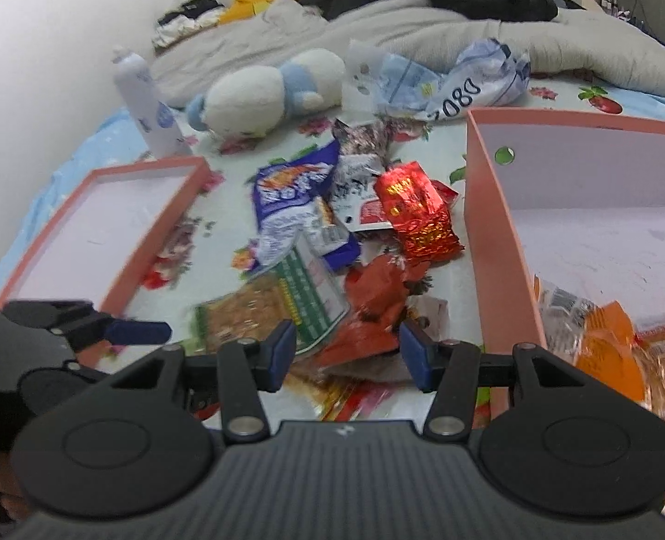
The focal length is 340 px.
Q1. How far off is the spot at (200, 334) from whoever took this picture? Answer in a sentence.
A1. Measured from the camera, the spot at (200, 334) is 29.2 centimetres away.

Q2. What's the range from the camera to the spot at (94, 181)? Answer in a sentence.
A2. The camera sees the spot at (94, 181) at a depth of 52.8 centimetres.

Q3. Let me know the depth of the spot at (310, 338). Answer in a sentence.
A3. The camera sees the spot at (310, 338) at a depth of 25.9 centimetres.

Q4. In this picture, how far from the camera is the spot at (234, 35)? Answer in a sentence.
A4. The distance from the camera to the spot at (234, 35) is 83.6 centimetres.

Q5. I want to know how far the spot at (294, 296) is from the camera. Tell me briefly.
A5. The camera depth at the spot at (294, 296) is 28.2 centimetres.

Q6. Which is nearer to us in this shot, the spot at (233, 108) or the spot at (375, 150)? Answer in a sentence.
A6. In this photo, of the spot at (233, 108) and the spot at (375, 150), the one closer to the camera is the spot at (375, 150).

